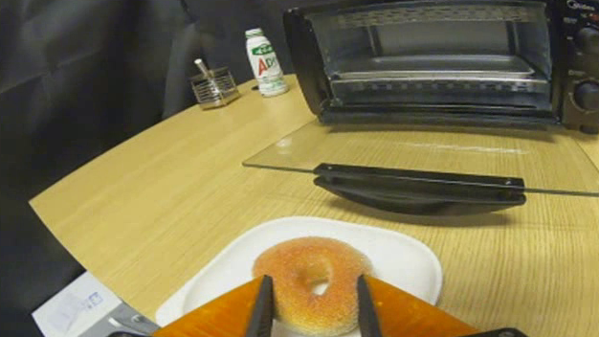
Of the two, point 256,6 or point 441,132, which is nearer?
point 441,132

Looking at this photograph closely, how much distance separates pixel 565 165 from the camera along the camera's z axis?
21.7 centimetres

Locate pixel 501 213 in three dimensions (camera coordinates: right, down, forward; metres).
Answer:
(0.149, 0.037, 0.194)

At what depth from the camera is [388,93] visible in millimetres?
360

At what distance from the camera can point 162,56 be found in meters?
1.134

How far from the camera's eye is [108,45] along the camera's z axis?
93.1 cm

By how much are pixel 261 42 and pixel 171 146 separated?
346 millimetres

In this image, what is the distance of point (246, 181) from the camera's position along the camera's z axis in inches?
13.95

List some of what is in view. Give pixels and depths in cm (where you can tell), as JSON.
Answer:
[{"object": "black door handle", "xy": [418, 185], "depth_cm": 20.2}, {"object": "white plate", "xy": [409, 265]}, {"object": "black toaster oven", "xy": [450, 56]}, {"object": "wire metal holder", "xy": [215, 87]}, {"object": "sugared donut", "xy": [316, 314]}, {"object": "small white bottle", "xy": [267, 64], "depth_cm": 70.7}]

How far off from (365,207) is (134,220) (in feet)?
0.890

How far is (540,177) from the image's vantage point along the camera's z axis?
0.712 feet

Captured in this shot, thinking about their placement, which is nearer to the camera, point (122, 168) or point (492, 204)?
point (492, 204)

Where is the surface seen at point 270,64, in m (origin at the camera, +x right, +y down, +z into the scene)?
(-0.072, -0.285, 0.709)

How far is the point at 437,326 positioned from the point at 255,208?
0.752 ft

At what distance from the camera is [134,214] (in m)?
0.351

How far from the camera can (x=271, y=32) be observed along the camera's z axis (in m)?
1.086

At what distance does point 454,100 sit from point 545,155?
0.129 metres

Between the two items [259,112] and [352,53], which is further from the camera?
[259,112]
